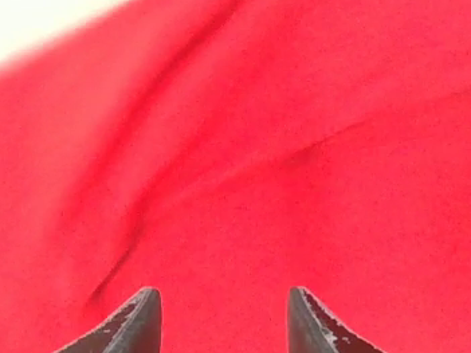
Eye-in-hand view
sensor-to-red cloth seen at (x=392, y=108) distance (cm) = 24
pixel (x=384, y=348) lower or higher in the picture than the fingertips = lower
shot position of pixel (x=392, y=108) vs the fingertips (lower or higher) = higher
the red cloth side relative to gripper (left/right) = right
